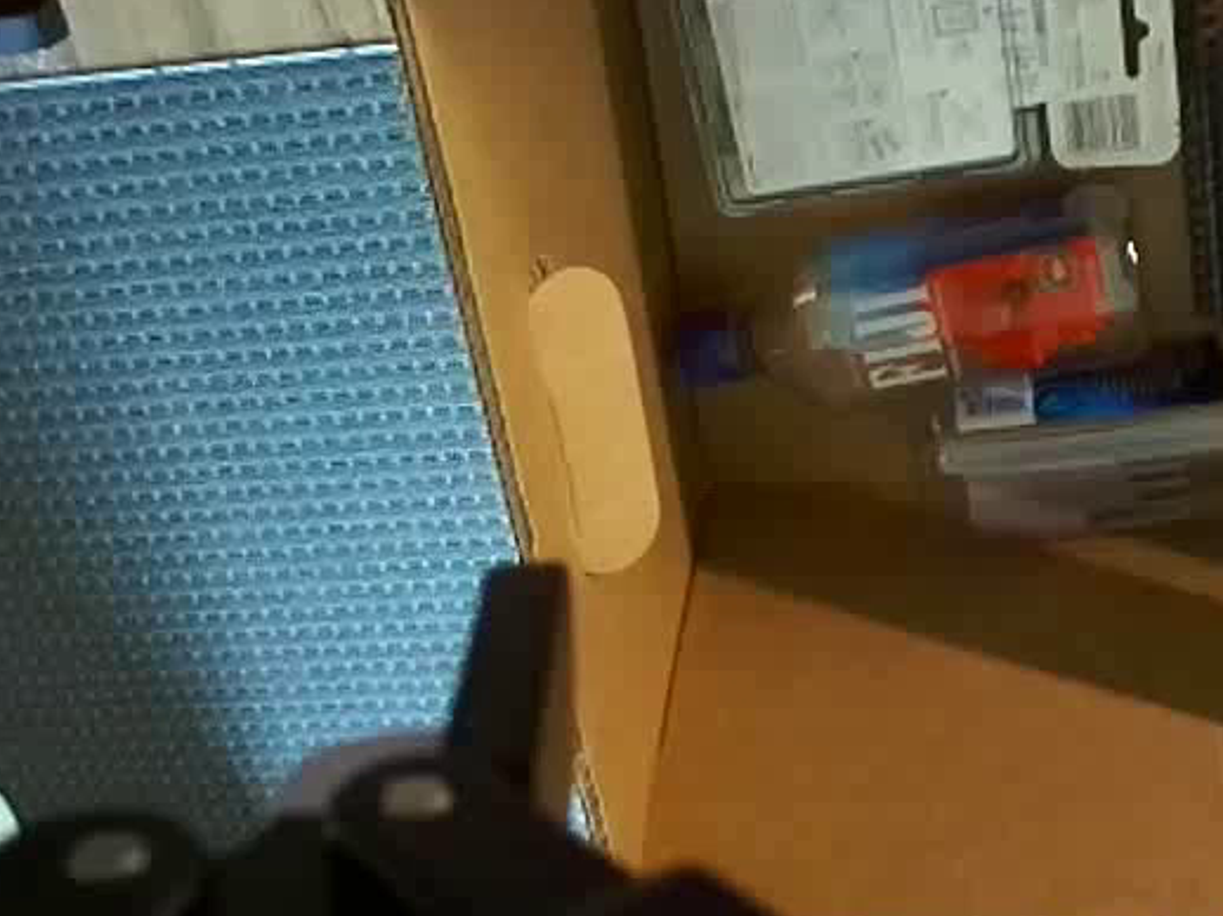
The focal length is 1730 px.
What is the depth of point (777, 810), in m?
0.558
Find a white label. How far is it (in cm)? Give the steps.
Position in the image: (860, 53)
Edge pixels: (726, 96), (1006, 51)
Size in pixels = sqrt((1006 - 726)^2 + (96 - 51)^2) = 284 px
Real size: about 9.6 cm
Depth = focal length * real size / size in pixels = 1730 * 9.6 / 284 = 58.5 cm
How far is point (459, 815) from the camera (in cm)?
11.4
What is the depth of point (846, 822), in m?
0.550
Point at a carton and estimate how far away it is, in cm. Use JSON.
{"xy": [943, 725], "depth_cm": 58.6}
